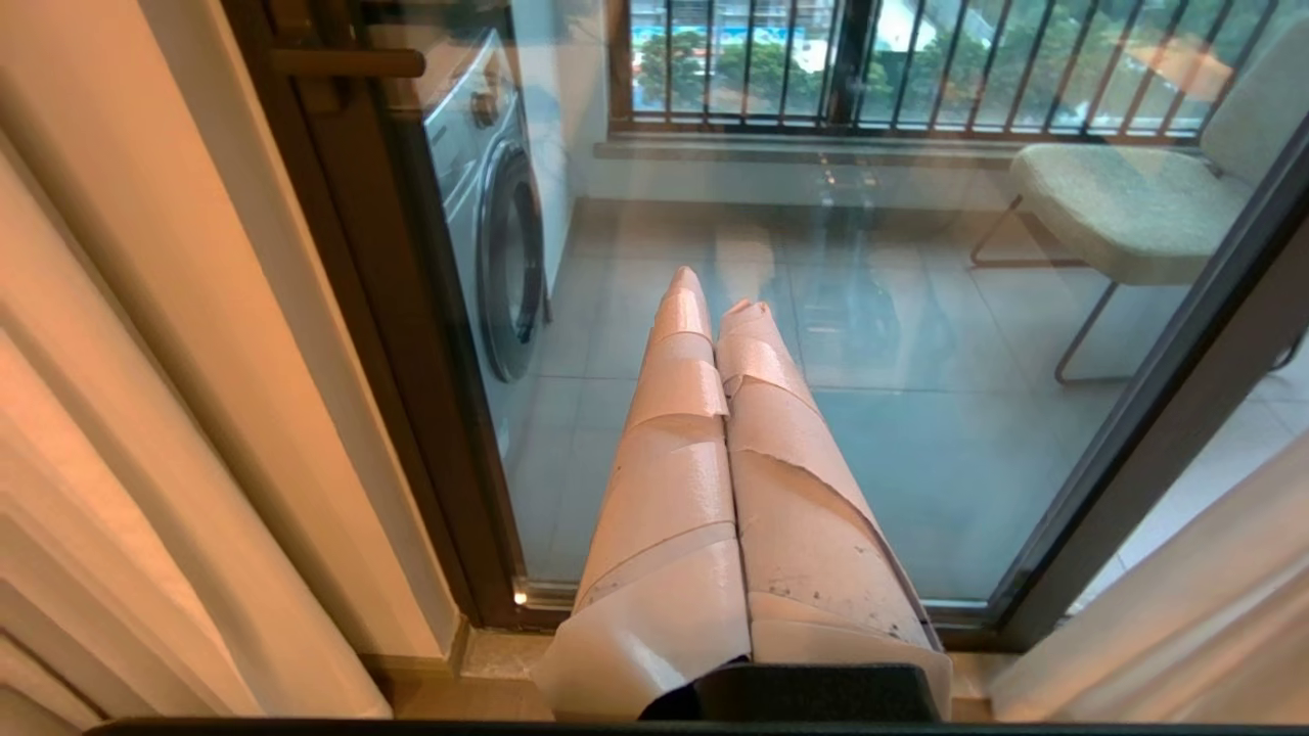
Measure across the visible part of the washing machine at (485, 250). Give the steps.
Physical span ≈ 10.2 cm
Opposite edges: (454, 257), (542, 238)
Span in the image = √((542 − 454)² + (257 − 238)²) = 90 px
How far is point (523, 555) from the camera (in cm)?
115.5
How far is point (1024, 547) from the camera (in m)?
1.026
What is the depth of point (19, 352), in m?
0.527
